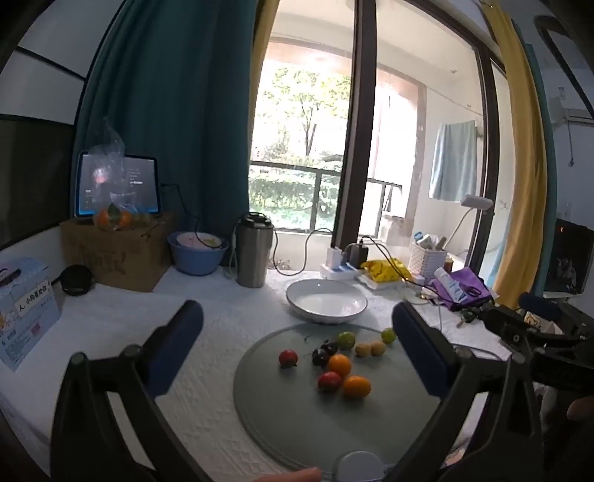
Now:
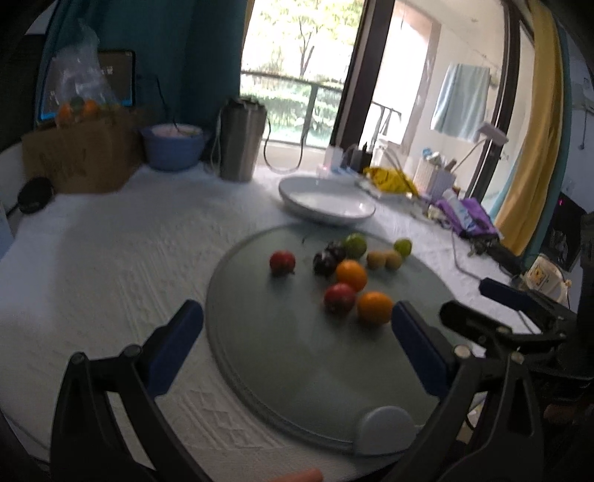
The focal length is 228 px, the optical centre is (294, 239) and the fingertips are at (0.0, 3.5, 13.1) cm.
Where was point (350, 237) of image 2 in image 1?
[342, 334]
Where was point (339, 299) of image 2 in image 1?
[328, 383]
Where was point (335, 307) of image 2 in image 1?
[324, 389]
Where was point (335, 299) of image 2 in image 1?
[325, 383]
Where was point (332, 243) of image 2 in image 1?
[327, 340]
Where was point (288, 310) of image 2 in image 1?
[292, 391]
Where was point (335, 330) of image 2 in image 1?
[327, 404]
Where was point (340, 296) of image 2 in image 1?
[329, 381]
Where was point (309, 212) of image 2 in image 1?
[311, 315]
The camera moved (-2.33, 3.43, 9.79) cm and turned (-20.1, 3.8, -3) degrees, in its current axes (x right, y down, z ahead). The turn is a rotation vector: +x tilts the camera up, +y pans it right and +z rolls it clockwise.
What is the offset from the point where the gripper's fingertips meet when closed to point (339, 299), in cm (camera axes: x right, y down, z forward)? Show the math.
Match in image 1: (328, 383)
Lens distortion: too large to triangulate
Depth ≈ 19.9 cm
Right of the camera ≈ 4.1 cm
Down from the camera ≈ 5.4 cm
Offset = (right, down, depth) - fingertips = (4.1, 5.4, 19.9) - (0.0, 3.5, 13.1) = (4.1, 1.9, 6.8) cm
Would the fingertips close on that exact spot? no
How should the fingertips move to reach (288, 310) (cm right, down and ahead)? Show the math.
Match in image 1: (292, 391)
Lens distortion: too large to triangulate
Depth ≈ 20.5 cm
Right of the camera ≈ -0.6 cm
Down from the camera ≈ 6.7 cm
Offset = (right, down, depth) - fingertips = (-0.6, 6.7, 20.5) - (0.0, 3.5, 13.1) = (-0.6, 3.2, 7.4) cm
Would the fingertips close on that exact spot? no
